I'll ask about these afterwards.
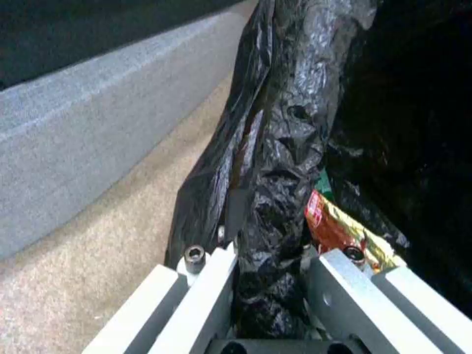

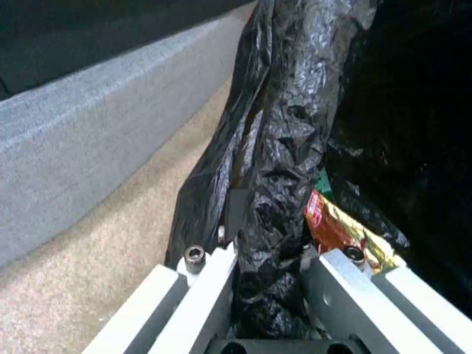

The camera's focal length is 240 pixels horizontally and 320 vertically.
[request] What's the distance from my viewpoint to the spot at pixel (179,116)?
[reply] 21 inches
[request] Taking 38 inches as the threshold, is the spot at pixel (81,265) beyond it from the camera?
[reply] no
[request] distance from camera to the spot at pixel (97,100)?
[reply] 13 inches
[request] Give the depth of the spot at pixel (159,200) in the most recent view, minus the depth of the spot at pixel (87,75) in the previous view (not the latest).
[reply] 6 inches
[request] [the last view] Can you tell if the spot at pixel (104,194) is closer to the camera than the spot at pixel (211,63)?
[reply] yes
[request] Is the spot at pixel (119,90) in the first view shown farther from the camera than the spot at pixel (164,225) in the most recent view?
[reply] no
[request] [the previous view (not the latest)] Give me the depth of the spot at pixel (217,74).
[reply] 23 inches
